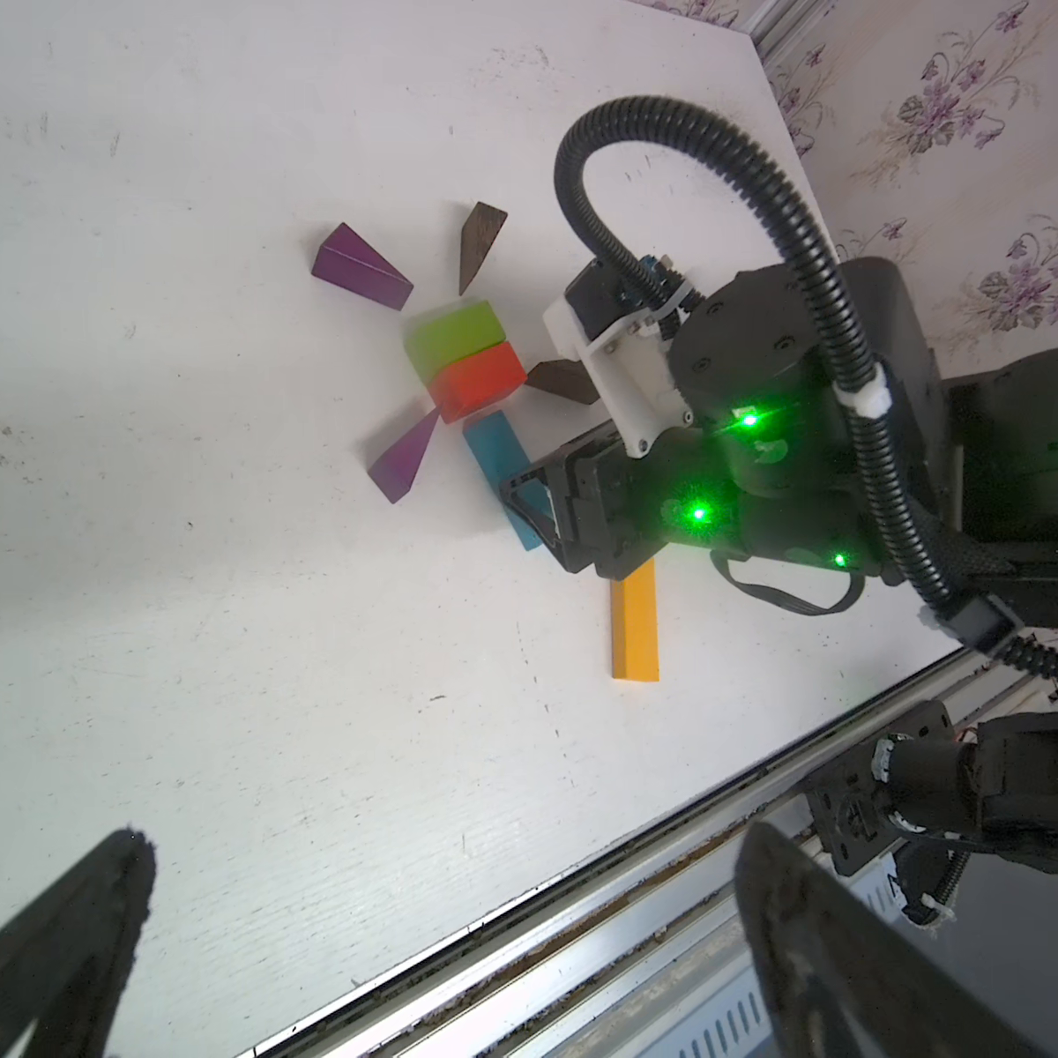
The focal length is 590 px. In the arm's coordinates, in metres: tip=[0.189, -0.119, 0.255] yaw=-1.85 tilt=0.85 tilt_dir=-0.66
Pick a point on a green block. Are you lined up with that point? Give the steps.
Green block: at (464, 332)
Where the gripper would land, going straight down: (261, 764)
Offset right in the image ≈ 0.105 m
Offset up in the image ≈ 0.253 m
Image right, in the arm's axes = (cos(yaw), sin(yaw)) = (cos(-1.85), sin(-1.85)) = (-0.276, -0.961)
Image up, in the arm's axes = (-sin(yaw), cos(yaw)) = (0.961, -0.276)
Move = offset right * image right + offset up * image up = 0.105 * (-0.276, -0.961) + 0.253 * (0.961, -0.276) = (0.214, -0.171) m
Goal = tip + move = (0.189, -0.119) + (0.214, -0.171) = (0.403, -0.290) m
Length of the move = sqrt(0.214^2 + (-0.171)^2) = 0.274 m
Lined up (within 0.02 m)? 0.274 >= 0.02, so no
